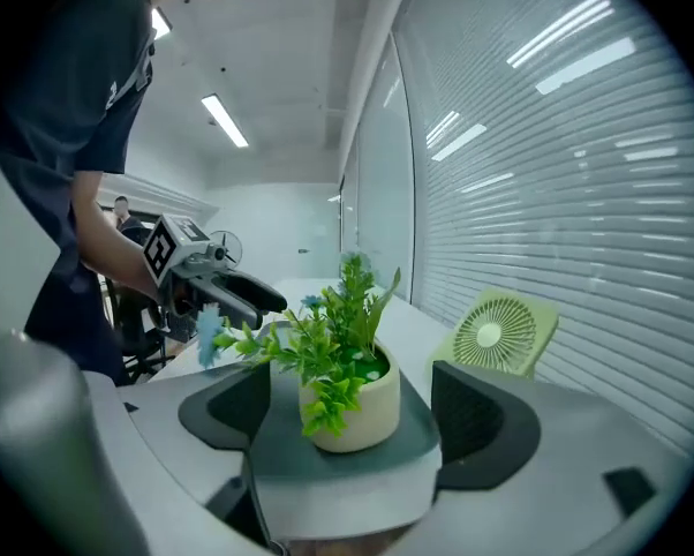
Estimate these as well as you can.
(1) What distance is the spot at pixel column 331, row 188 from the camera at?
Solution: Its depth is about 351.0 cm.
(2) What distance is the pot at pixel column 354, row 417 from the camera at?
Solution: Its depth is about 12.4 cm.
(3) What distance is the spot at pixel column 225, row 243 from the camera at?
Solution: Its depth is about 286.3 cm.
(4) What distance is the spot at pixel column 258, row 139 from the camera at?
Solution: Its depth is about 280.6 cm.
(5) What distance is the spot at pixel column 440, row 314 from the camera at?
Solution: Its depth is about 52.6 cm.
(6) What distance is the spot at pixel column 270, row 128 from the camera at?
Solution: Its depth is about 255.1 cm.
